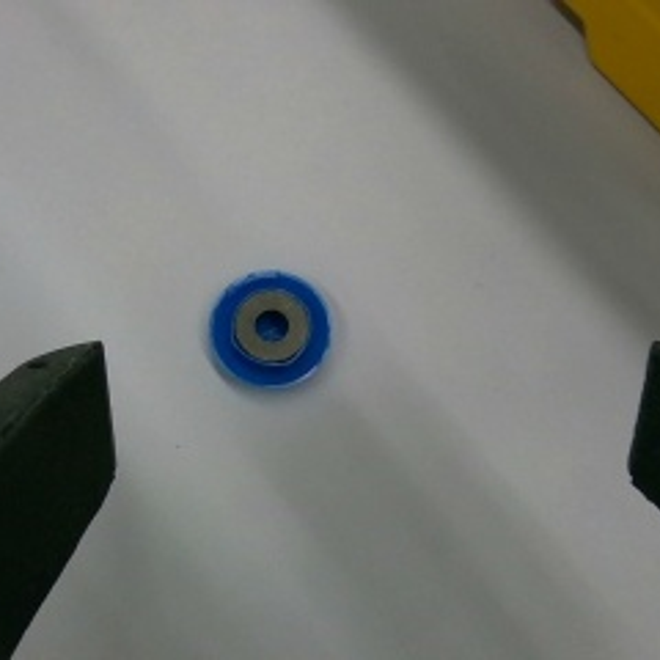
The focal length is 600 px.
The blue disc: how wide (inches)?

approximately 1.2 in

